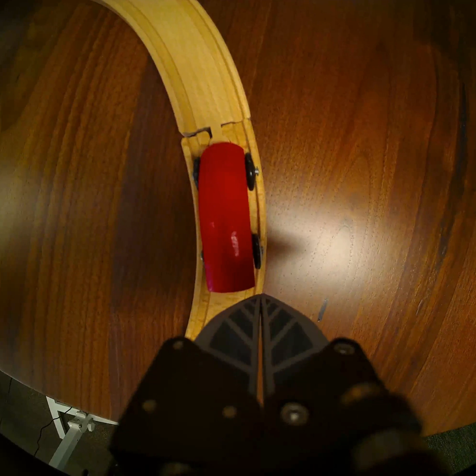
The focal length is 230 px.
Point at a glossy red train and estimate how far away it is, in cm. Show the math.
Pixel: (226, 217)
Endpoints: (223, 141), (237, 291)
Size in pixels = sqrt((237 - 223)^2 + (291 - 141)^2) = 151 px
Real size: about 7.6 cm
Depth = focal length * real size / size in pixels = 230 * 7.6 / 151 = 11.6 cm
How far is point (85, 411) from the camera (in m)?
0.158
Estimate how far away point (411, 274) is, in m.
0.156
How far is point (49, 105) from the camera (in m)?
0.123
